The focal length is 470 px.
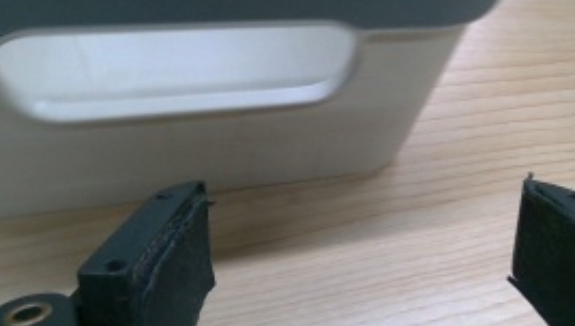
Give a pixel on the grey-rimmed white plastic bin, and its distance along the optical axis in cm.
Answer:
(183, 67), 22.0 cm

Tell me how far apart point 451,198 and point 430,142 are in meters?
0.03

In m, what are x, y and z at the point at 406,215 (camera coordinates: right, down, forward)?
(0.046, 0.020, 0.176)

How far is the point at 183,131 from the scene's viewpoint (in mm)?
141

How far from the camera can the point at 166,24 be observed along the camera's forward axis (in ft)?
0.35

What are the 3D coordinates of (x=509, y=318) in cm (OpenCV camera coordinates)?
(7.6, 5.3, 15.2)

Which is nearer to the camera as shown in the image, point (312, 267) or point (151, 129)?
point (151, 129)

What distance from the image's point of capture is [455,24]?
12.6 cm

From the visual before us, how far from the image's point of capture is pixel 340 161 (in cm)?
17.3

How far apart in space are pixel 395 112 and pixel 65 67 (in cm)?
14.8

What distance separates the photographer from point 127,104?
0.13m

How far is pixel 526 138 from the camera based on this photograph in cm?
21.1

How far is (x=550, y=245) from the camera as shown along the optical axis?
0.278 ft

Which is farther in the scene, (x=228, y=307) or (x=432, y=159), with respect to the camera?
(x=432, y=159)

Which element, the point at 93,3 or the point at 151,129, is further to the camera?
the point at 151,129

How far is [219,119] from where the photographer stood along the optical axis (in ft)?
0.46

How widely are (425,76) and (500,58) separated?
0.432 ft

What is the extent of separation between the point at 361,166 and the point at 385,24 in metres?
0.07
